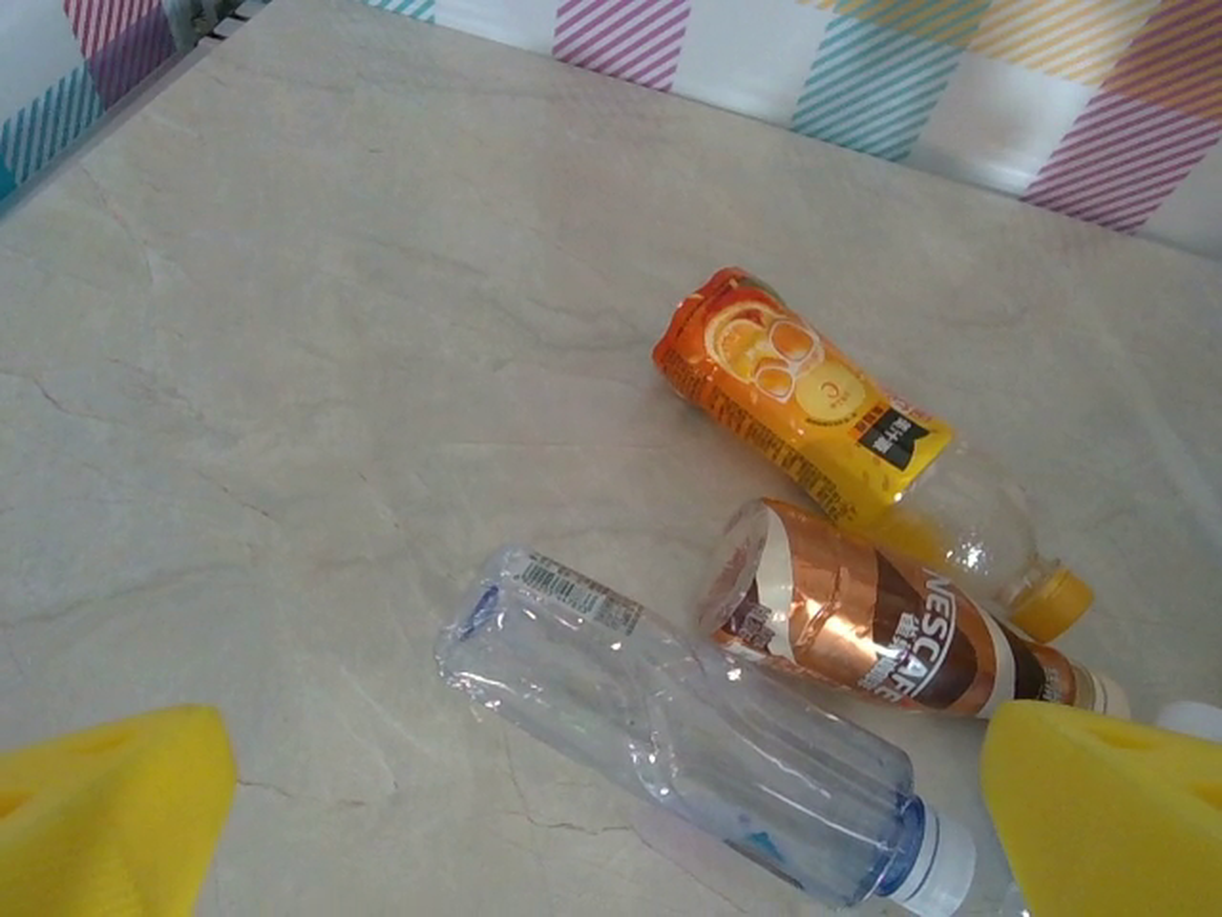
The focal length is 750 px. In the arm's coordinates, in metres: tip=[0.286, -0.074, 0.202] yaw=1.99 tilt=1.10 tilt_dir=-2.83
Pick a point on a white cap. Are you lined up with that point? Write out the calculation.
White cap: at (936, 866)
Going straight down, the gripper lands at: (492, 908)
Error right in the image ~ 0.131 m
Error up in the image ~ 0.007 m
Image right, in the arm's axes = (cos(yaw), sin(yaw)) = (cos(1.99), sin(1.99)) = (-0.407, 0.913)
Image up, in the arm's axes = (-sin(yaw), cos(yaw)) = (-0.913, -0.407)
Move = error right * image right + error up * image up = 0.131 * (-0.407, 0.913) + 0.007 * (-0.913, -0.407) = (-0.060, 0.117) m
Target = tip + move = (0.286, -0.074) + (-0.060, 0.117) = (0.226, 0.043) m
Length of the move = sqrt((-0.060)**2 + 0.117**2) = 0.131 m
Lined up (within 0.02 m)? 0.131 >= 0.02, so no
